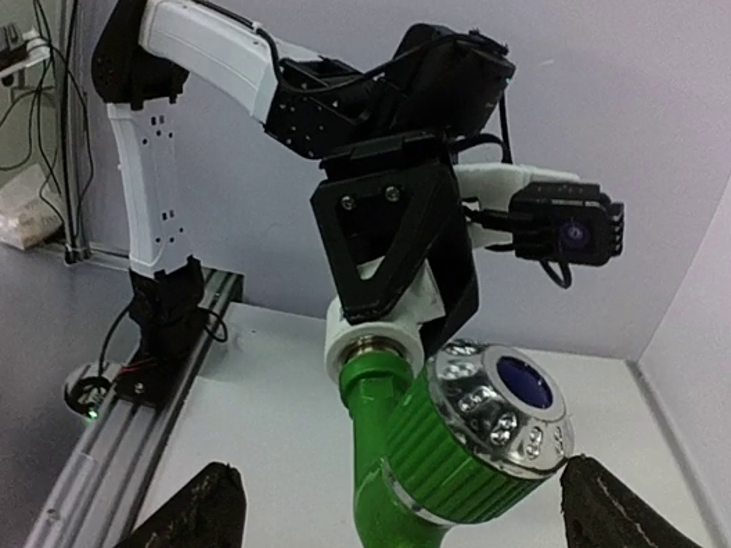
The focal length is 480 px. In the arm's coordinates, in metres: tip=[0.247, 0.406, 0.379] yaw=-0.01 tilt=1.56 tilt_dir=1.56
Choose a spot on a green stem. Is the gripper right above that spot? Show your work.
Green stem: pixel (402, 545)
Where the gripper would land: (410, 488)
Error right in the image ≈ 0.004 m
Error up in the image ≈ -0.002 m
Image right, in the arm's axes = (cos(yaw), sin(yaw)) = (cos(-0.01), sin(-0.01)) = (1.000, -0.010)
Image up, in the arm's axes = (-sin(yaw), cos(yaw)) = (0.010, 1.000)
Move = error right * image right + error up * image up = 0.004 * (1.000, -0.010) + (-0.002) * (0.010, 1.000) = (0.004, -0.002) m
Target = tip + move = (0.247, 0.406) + (0.004, -0.002) = (0.251, 0.404) m
Length of the move = sqrt(0.004^2 + (-0.002)^2) = 0.004 m
Lined up (within 0.02 m)? 0.004 < 0.02, so yes
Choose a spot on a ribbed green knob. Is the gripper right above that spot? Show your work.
Ribbed green knob: pixel (479, 428)
Where the gripper would land: (410, 488)
Error right in the image ≈ 0.008 m
Error up in the image ≈ 0.001 m
Image right, in the arm's axes = (cos(yaw), sin(yaw)) = (cos(-0.01), sin(-0.01)) = (1.000, -0.010)
Image up, in the arm's axes = (-sin(yaw), cos(yaw)) = (0.010, 1.000)
Move = error right * image right + error up * image up = 0.008 * (1.000, -0.010) + 0.001 * (0.010, 1.000) = (0.008, 0.001) m
Target = tip + move = (0.247, 0.406) + (0.008, 0.001) = (0.255, 0.407) m
Length of the move = sqrt(0.008^2 + 0.001^2) = 0.008 m
Lined up (within 0.02 m)? 0.008 < 0.02, so yes
